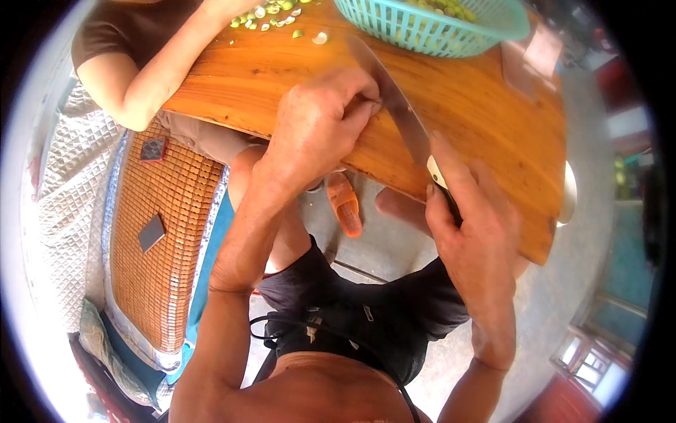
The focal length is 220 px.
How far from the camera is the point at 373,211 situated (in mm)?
859

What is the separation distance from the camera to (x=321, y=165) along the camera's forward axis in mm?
182

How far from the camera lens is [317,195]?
2.883 feet

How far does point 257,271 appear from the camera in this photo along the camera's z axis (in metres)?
0.279

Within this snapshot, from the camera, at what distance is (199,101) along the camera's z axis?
0.244m

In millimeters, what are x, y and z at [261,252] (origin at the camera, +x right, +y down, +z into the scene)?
(-85, 41, 258)

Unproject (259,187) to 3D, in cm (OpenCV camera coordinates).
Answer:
(-6.6, -2.9, 19.4)

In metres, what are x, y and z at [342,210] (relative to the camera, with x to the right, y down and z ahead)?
(0.049, -0.033, 0.849)

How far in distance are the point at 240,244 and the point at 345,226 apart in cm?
64.0

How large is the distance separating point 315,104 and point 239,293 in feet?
0.846

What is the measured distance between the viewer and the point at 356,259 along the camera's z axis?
883 mm

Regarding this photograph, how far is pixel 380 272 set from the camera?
0.863 metres

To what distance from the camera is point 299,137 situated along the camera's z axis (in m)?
0.162

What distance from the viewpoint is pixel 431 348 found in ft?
2.823
